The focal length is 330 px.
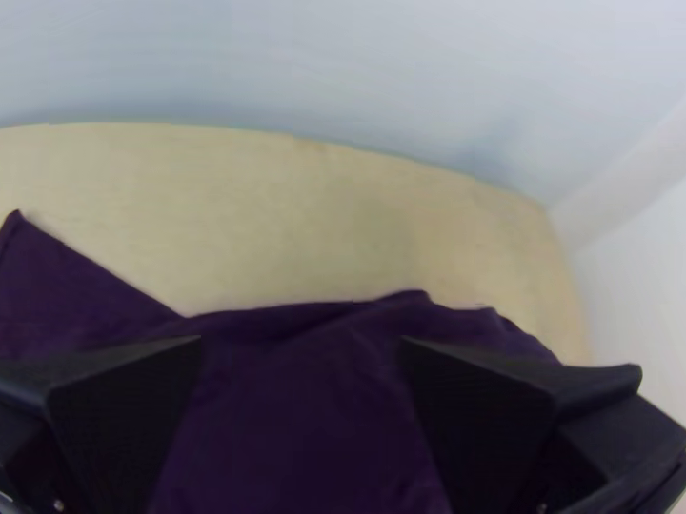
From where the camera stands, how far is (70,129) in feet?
0.900

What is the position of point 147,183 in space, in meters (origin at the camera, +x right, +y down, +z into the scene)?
(-0.203, -0.080, 0.296)

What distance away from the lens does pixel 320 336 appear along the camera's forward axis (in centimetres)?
28.6

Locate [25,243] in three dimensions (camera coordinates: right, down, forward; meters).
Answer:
(-0.305, -0.016, 0.207)

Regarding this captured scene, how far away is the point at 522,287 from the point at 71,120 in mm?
719

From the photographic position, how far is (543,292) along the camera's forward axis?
0.528 metres

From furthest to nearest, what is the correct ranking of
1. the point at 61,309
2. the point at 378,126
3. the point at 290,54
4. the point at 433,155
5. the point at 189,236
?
1. the point at 433,155
2. the point at 378,126
3. the point at 290,54
4. the point at 189,236
5. the point at 61,309

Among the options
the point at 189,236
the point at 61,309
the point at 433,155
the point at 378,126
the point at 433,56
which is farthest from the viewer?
the point at 433,155

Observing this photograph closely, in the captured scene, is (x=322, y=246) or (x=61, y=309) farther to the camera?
(x=322, y=246)

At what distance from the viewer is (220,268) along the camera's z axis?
0.967 feet

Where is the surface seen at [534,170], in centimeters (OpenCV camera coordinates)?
(48.2, -21.1, 69.6)

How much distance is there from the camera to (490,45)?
1.167 feet

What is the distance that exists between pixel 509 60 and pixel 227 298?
1.643 ft

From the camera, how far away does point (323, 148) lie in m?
0.426

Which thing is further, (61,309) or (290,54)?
(290,54)

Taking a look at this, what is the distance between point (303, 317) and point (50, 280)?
245mm

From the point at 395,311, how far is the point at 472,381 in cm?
26.4

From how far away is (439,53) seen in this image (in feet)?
1.203

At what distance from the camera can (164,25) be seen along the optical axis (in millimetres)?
242

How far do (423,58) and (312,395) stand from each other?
0.419m

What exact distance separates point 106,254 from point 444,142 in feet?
1.776

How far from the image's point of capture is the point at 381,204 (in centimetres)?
42.5
